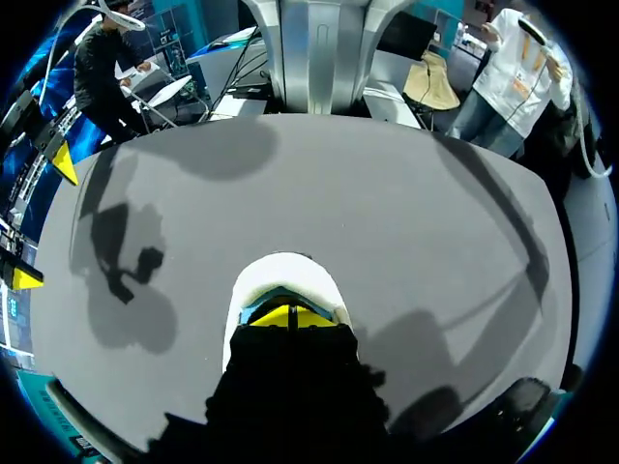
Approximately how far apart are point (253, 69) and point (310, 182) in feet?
2.506

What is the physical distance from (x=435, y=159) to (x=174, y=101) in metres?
2.242

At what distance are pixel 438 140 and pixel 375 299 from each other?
0.313 m

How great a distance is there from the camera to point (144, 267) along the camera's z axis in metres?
0.197

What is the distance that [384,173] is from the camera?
0.827 feet

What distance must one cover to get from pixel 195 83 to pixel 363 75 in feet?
5.861

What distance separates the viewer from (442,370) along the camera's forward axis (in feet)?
0.484

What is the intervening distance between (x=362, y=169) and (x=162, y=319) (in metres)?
0.307

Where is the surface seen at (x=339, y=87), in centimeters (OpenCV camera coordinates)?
(11.0, -43.4, 49.9)

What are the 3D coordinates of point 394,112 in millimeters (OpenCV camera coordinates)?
(357, -468, 650)

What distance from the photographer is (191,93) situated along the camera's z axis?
146.5 cm

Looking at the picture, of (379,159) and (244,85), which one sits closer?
(379,159)

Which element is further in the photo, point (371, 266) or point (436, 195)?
point (436, 195)

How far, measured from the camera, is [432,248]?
8.18 inches

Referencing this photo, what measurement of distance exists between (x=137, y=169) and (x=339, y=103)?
593mm

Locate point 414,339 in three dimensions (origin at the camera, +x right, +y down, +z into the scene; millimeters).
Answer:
(115, 112, 167)

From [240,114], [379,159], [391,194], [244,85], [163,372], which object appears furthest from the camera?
[244,85]

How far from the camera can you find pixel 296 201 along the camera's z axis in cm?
23.3

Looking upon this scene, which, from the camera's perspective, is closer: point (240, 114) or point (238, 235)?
point (238, 235)

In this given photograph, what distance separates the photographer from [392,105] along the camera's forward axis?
0.672 m

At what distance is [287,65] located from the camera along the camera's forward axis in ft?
1.516

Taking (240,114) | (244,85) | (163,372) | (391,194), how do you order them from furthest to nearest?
(244,85), (240,114), (391,194), (163,372)

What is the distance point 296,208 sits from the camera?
0.229 m
